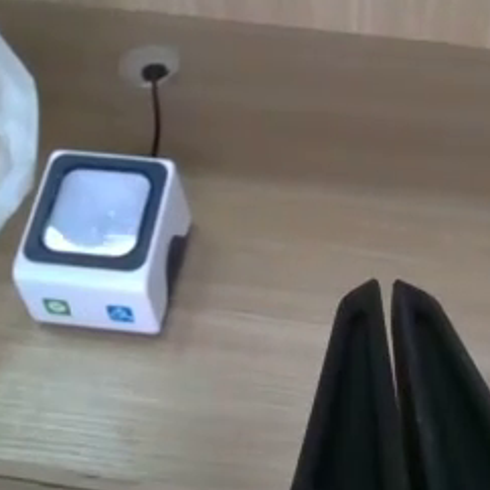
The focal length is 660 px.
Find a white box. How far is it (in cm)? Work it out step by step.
Location: (108, 231)
Edges: (92, 326), (111, 155)
Apparent span = sqrt((111 - 92)**2 + (326 - 155)**2) = 172 px
Real span ~ 12.0 cm
Depth = focal length * real span / apparent span = 660 * 12.0 / 172 = 46.0 cm
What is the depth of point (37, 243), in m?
0.43
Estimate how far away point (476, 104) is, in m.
0.60
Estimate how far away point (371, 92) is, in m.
0.60
